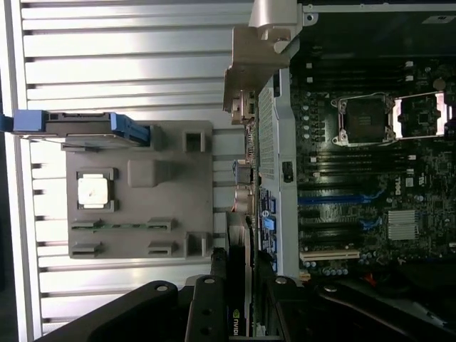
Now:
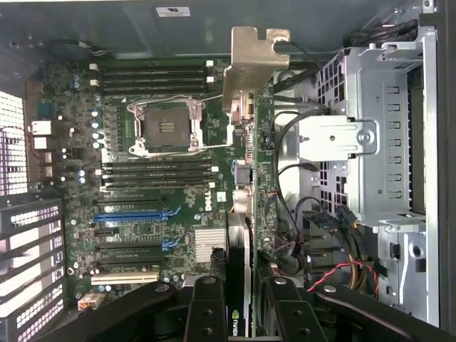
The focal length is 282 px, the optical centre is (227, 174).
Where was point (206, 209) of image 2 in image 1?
[396, 193]
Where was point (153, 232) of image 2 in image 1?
[350, 214]
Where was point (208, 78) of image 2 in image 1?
[408, 77]
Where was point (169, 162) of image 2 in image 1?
[365, 151]
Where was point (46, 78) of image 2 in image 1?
hidden
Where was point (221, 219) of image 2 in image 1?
[409, 202]
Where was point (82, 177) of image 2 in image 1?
hidden
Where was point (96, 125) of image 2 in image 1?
[307, 117]
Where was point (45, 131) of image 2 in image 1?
hidden
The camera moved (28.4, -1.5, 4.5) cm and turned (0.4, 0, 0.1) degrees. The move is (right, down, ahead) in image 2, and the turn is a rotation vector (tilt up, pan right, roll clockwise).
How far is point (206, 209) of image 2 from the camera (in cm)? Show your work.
Same point in image 1: (396, 193)
Lens distortion: small
Corrected for the turn = (396, 193) rotated by (-0.4, 0, -0.1) degrees = (396, 195)
Disparity in x = 396 - 206 = 190 px
Pixels from centre = 396 - 227 = 169 px
Depth = (focal length * move right - pixels from centre * move ahead) / disparity = (282 * 28.4 - 169 * 4.5) / 190 = (8008.8 - 760.5) / 190 = 7248.3 / 190 = 38.1 cm
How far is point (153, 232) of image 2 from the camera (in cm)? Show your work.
Same point in image 1: (350, 214)
Lens distortion: small
Corrected for the turn = (350, 214) rotated by (-0.4, 0, -0.1) degrees = (350, 216)
Disparity in x = 350 - 153 = 197 px
Pixels from centre = 350 - 227 = 123 px
Depth = (focal length * move right - pixels from centre * move ahead) / disparity = (282 * 28.4 - 123 * 4.5) / 197 = (8008.8 - 553.5) / 197 = 7455.3 / 197 = 37.8 cm
